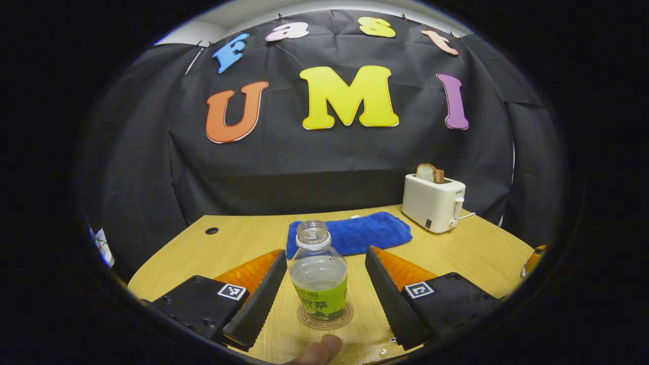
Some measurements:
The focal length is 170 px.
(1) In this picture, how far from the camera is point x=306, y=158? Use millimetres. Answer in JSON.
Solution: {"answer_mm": 512}
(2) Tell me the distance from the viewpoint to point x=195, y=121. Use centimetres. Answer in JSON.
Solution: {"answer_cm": 48.5}
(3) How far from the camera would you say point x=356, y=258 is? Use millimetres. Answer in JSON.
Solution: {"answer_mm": 315}
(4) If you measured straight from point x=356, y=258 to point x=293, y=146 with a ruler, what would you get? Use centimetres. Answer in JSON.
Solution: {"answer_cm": 41.2}
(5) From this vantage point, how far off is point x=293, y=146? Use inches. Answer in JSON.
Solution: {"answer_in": 19.9}
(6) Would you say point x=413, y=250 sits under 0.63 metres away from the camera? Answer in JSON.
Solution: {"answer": true}
